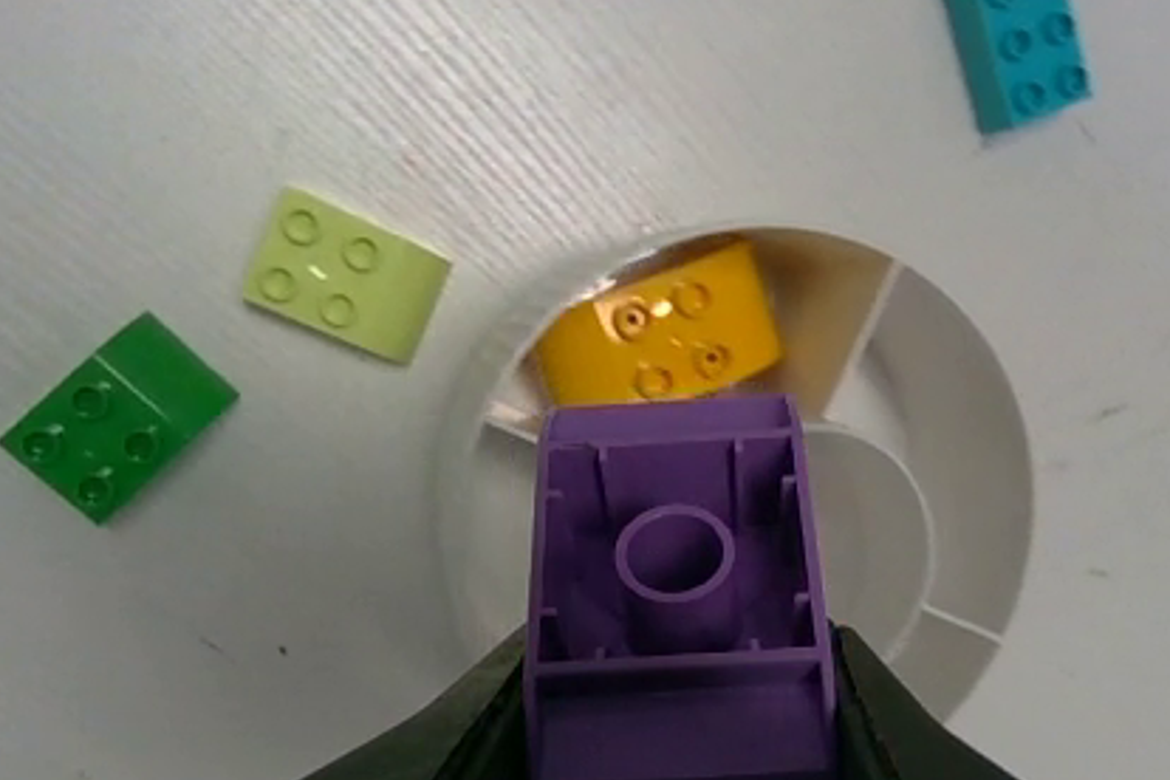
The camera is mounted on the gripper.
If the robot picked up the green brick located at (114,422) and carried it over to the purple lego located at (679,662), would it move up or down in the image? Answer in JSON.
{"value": "down"}
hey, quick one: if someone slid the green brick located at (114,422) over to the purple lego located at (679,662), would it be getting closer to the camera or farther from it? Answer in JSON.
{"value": "closer"}
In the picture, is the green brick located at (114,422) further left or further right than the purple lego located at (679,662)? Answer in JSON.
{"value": "left"}
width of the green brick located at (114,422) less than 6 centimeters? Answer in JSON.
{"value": true}
